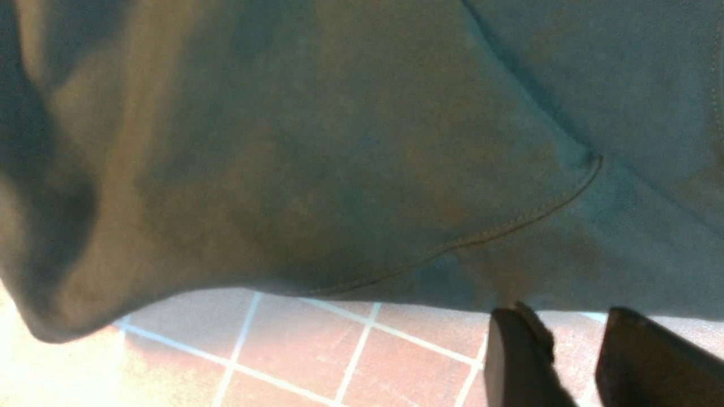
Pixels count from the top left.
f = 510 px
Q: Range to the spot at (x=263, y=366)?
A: 22.5 cm.
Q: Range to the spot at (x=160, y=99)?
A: 20.7 cm.
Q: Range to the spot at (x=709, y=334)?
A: 21.0 cm.
